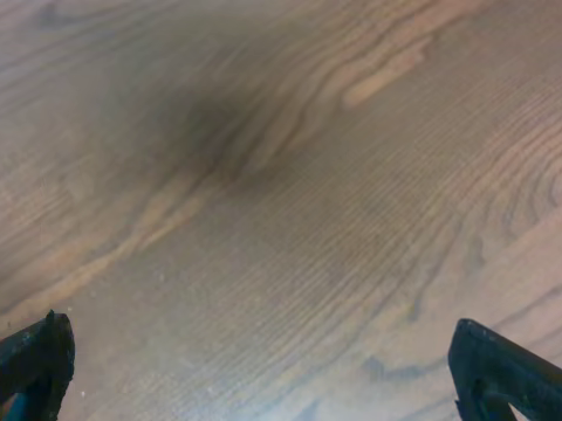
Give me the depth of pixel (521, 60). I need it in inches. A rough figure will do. 15 in
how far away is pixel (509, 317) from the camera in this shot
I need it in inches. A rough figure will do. 12 in
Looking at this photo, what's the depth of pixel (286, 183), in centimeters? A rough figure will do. 34 cm
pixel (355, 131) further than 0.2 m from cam Yes
